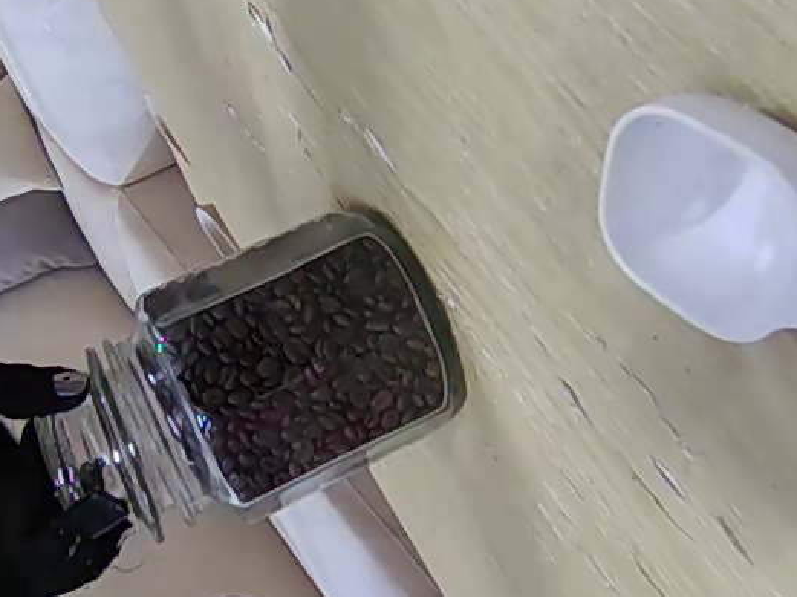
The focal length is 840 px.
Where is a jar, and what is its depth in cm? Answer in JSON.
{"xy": [283, 374], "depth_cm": 35.1}
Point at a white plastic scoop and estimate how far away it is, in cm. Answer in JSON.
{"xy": [719, 182], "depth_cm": 15.5}
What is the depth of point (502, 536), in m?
0.437
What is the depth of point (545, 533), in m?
0.377
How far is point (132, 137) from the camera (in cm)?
101.4
